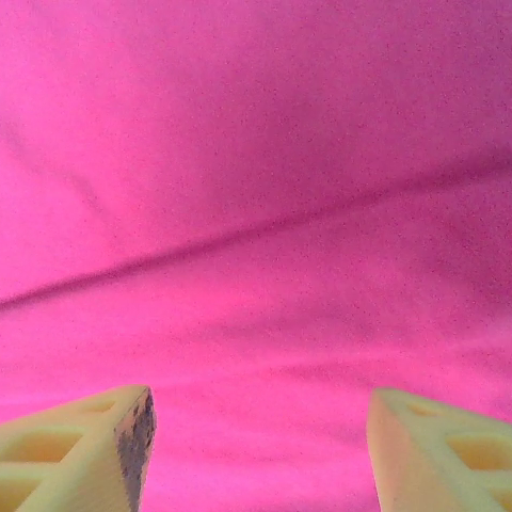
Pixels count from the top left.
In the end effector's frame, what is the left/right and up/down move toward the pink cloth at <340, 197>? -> Shift 2.6 centimeters right and 2.8 centimeters up.
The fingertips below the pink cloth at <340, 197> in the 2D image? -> Yes.
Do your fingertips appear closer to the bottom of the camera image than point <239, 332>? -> Yes.
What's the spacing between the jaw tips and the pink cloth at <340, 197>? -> Around 7.2 centimeters to the pink cloth at <340, 197>.
